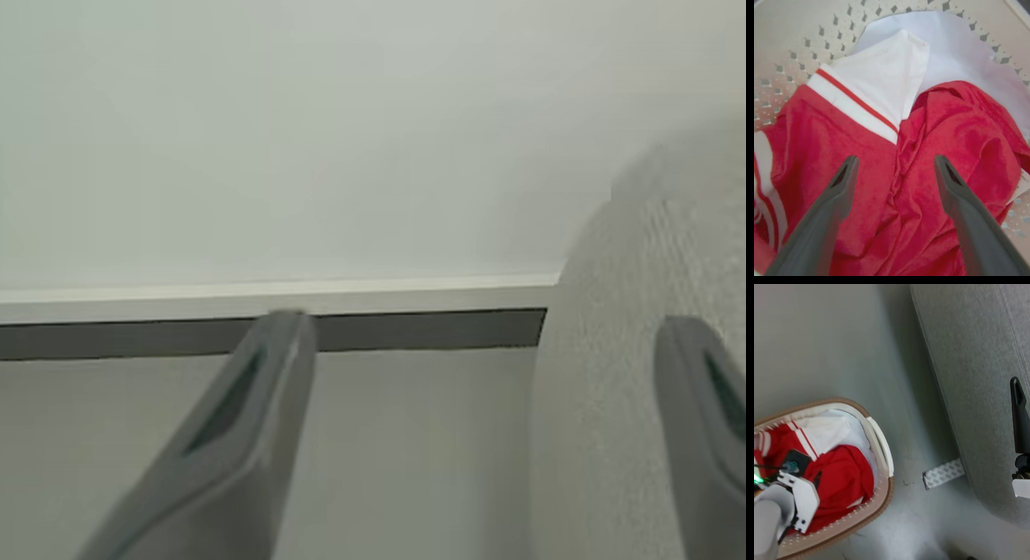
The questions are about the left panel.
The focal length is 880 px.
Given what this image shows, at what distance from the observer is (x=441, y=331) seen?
0.71m

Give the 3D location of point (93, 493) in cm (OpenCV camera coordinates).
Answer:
(-19.7, 15.1, 63.8)

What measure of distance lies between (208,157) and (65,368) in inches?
9.34

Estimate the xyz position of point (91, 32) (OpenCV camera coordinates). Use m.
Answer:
(-0.180, -0.159, 0.581)

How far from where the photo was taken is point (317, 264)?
0.68 meters

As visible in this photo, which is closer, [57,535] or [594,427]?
[594,427]

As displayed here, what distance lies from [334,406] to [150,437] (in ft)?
0.45

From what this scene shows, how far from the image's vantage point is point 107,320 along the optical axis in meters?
0.71

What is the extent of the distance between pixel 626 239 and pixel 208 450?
250 mm

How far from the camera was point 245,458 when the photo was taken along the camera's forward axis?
87 mm

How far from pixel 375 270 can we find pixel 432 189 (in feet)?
0.29

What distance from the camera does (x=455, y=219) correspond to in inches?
25.43

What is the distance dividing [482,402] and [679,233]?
1.338 ft

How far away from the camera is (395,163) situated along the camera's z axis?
621 mm

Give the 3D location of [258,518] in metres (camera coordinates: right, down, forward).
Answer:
(-0.011, 0.024, 0.089)

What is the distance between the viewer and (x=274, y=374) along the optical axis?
0.10 m

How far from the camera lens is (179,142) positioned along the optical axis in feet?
2.05

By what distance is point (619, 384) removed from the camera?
0.27m

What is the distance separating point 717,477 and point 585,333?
0.788 feet
